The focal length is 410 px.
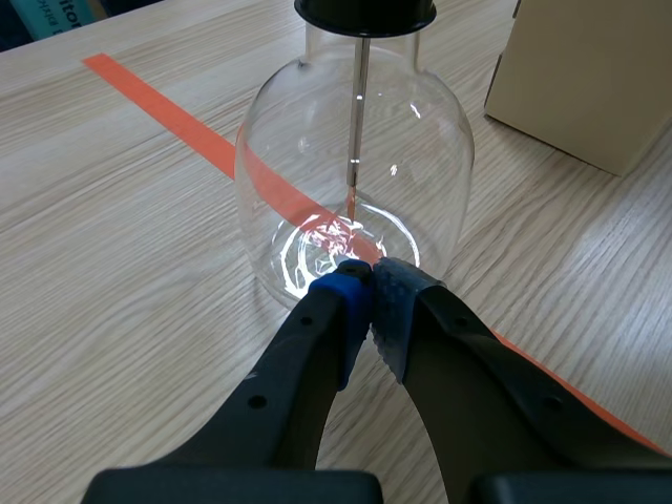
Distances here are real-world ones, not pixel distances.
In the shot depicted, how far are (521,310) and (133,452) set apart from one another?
170 mm

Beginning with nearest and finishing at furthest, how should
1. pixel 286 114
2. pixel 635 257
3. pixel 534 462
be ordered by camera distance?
pixel 534 462
pixel 286 114
pixel 635 257

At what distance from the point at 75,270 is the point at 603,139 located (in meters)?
0.295

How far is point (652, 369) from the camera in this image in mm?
171

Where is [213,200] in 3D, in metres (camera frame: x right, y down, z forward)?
(-0.070, -0.034, 0.231)

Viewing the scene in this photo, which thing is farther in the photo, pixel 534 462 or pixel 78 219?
pixel 78 219

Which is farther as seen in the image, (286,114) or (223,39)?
(223,39)

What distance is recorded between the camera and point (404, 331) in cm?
10.7

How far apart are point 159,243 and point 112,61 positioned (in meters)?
0.212

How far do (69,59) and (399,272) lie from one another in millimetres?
361

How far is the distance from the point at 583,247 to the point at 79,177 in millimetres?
285

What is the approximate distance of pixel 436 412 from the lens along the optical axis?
97 millimetres

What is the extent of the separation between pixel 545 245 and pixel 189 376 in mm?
182

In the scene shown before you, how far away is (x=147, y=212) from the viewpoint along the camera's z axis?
22.4 centimetres

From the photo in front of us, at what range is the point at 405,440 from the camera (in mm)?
154

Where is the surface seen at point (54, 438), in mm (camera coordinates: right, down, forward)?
(-107, 67, 153)

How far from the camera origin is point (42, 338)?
0.178 meters

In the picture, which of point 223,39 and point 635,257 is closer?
point 635,257

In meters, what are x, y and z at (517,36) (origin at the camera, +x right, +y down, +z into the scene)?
(0.103, -0.130, 0.237)

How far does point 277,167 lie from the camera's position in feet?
0.454

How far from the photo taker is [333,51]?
0.113m

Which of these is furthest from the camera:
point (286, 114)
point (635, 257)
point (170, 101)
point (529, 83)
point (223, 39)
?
point (223, 39)

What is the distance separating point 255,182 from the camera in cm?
14.6
